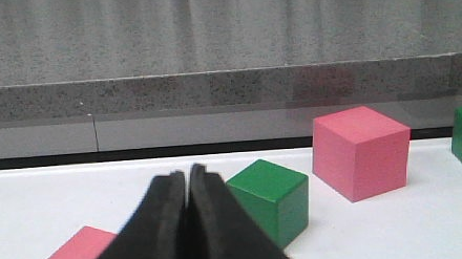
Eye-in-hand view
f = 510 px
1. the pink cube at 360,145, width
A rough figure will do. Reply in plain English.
The physical width of the pink cube at 360,145 comes out to 8 cm.
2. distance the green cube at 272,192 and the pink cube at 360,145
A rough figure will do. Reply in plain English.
A straight line from the green cube at 272,192 to the pink cube at 360,145 would be 10 cm long.
